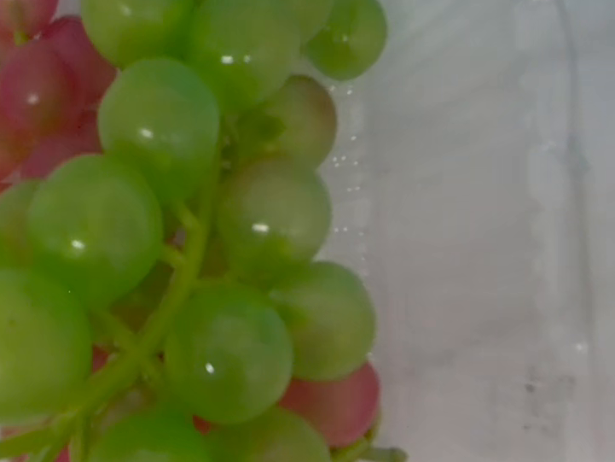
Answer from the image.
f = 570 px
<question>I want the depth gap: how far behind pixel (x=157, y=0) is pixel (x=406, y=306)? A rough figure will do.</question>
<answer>~7 cm</answer>
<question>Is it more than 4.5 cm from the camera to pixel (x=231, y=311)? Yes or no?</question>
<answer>Yes</answer>
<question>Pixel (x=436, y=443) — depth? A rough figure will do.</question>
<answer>~16 cm</answer>
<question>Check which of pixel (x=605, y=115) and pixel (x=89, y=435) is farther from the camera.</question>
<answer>Pixel (x=605, y=115)</answer>
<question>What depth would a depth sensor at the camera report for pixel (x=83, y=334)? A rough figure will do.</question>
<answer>~7 cm</answer>
